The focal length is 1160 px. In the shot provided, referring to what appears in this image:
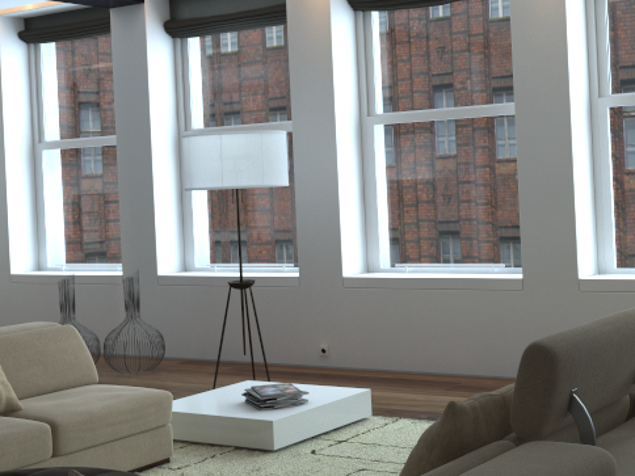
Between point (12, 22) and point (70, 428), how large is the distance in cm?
623

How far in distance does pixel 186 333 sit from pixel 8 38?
3322 millimetres

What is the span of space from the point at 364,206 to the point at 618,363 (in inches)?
215

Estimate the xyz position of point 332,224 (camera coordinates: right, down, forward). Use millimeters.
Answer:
(113, -97, 8515)

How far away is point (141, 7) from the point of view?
9.48m

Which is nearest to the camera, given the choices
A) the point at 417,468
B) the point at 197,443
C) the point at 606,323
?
the point at 417,468

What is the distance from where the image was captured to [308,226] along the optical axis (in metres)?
8.64

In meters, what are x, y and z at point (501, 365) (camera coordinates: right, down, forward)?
(1.23, 0.85, 7.77)

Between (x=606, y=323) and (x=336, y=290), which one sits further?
(x=336, y=290)

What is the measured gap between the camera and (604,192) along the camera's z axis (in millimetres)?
7605

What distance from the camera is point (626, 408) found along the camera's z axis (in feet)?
11.9

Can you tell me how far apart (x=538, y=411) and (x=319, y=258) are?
5.64 meters

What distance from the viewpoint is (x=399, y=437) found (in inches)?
242

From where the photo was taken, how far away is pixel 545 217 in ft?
24.7

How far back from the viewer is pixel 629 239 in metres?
7.53

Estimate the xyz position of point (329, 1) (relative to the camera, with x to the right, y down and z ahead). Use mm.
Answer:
(91, -1717, 8396)

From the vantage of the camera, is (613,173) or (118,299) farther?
(118,299)

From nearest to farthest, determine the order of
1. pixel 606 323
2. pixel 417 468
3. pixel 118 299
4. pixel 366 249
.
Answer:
pixel 417 468, pixel 606 323, pixel 366 249, pixel 118 299

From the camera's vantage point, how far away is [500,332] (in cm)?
777

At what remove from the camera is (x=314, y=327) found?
8.67 m

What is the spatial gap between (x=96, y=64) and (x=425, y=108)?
3.41 metres

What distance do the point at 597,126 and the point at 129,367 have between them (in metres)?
4.07

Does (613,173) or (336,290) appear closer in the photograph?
(613,173)
